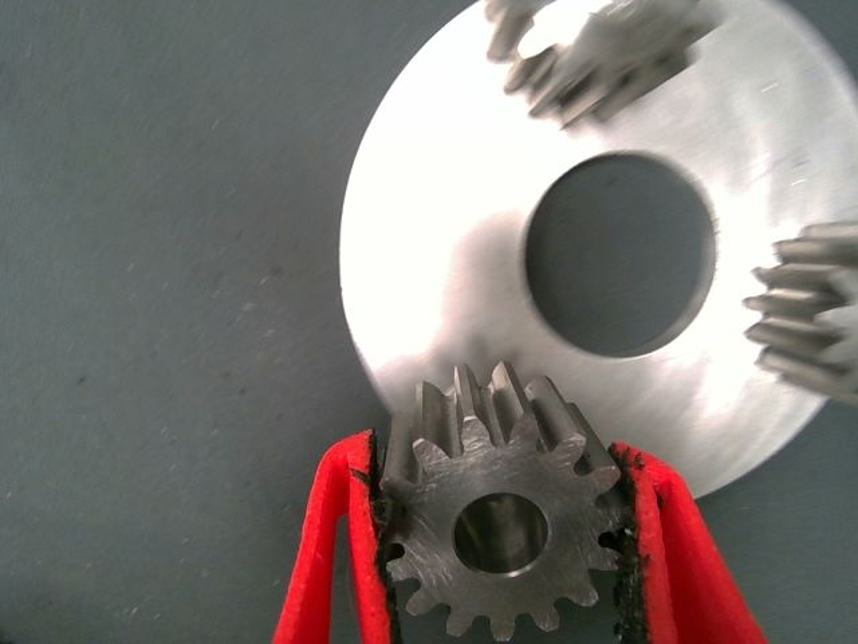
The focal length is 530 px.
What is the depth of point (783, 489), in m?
0.151
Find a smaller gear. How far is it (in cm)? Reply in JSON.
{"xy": [499, 530], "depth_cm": 8.5}
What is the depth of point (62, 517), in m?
0.141
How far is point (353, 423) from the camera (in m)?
0.141
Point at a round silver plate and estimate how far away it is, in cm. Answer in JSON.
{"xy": [443, 269], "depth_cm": 13.0}
